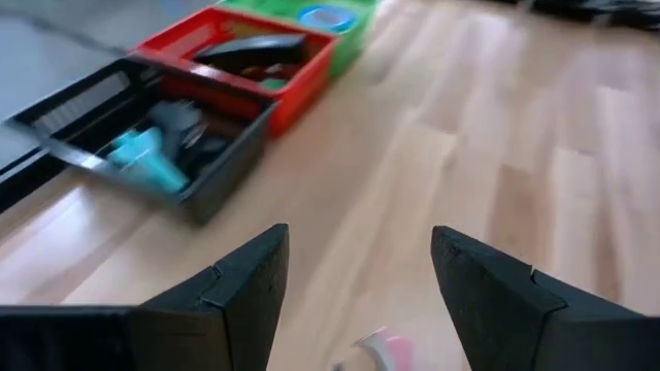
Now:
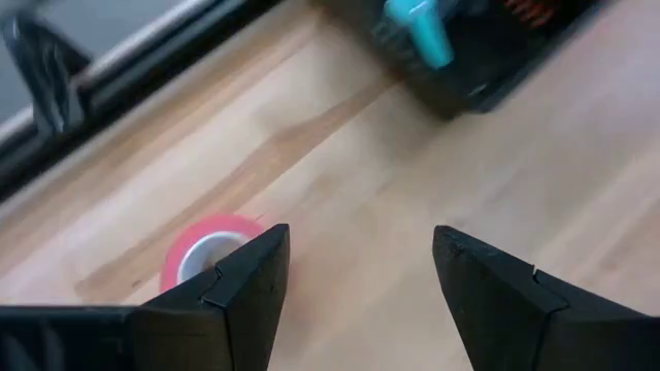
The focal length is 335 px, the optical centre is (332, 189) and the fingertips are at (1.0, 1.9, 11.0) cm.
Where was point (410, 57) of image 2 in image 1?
[154, 189]
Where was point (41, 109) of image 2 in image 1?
out of view
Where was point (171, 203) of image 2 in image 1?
out of view
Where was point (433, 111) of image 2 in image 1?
[187, 222]
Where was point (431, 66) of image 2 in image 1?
[172, 191]
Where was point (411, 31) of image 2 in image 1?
[146, 171]
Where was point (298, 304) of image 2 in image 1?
out of view
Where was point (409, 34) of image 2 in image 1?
[146, 173]
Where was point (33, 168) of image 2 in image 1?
out of view
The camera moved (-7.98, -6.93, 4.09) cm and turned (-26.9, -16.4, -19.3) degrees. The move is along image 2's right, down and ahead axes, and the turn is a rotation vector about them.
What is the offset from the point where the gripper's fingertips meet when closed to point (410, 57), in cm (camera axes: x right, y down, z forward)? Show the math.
In image 1: (154, 189)
Lens distortion: small
Without the rotation = (154, 189) rotated by (26.9, 16.4, 19.3) degrees = (284, -19)
Parallax in x = 284 − 410 = -126 px
Pixels from centre = 284 − 332 = -48 px
Depth = (focal length × move right − pixels from centre × move ahead) / parallax = (335 × (-7.98) − (-48) × 4.09) / (-126) = (-2673.3 − (-196.32)) / (-126) = -2476.98 / (-126) = 19.7 cm
Right of the camera = (x − centre x) × depth / focal length = (410 − 332) × 19.7 / 335 = 4.6 cm
Down from the camera = (y − centre y) × depth / focal length = (57 − 189) × 19.7 / 335 = -7.8 cm
Offset = (right, down, depth) − fingertips = (4.6, -7.8, 19.7) − (1.0, 1.9, 11.0) = (3.6, -9.7, 8.7) cm
Would the fingertips close on that exact spot? no
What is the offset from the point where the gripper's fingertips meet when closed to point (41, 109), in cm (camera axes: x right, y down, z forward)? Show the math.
In image 1: out of view, so can't triangulate
Depth ≈ 19.3 cm
Right of the camera ≈ -17.0 cm
Down from the camera ≈ -4.7 cm
Offset = (right, down, depth) − fingertips = (-17.0, -4.7, 19.3) − (1.0, 1.9, 11.0) = (-18.0, -6.6, 8.3) cm
Would the fingertips close on that exact spot? no
